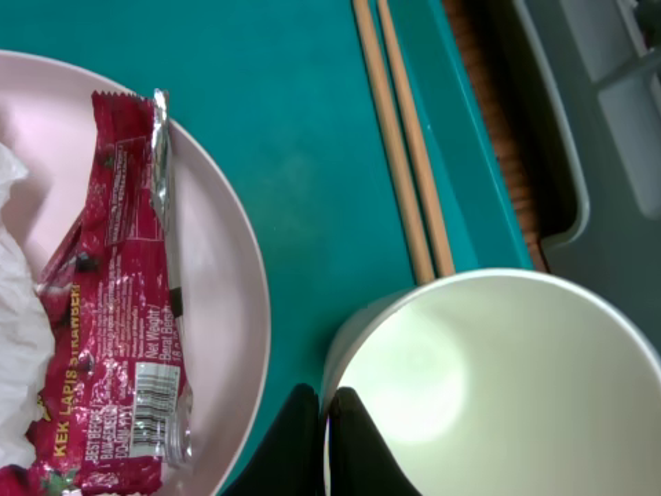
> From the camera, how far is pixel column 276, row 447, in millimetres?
Its depth is about 66 millimetres.
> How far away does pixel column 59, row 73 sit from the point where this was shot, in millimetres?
It's 151 millimetres away.
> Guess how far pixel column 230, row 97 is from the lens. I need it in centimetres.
Approximately 18.6 centimetres.
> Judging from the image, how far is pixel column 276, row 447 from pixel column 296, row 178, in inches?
Just about 5.4 inches.
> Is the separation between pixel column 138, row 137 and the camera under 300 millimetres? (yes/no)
Yes.
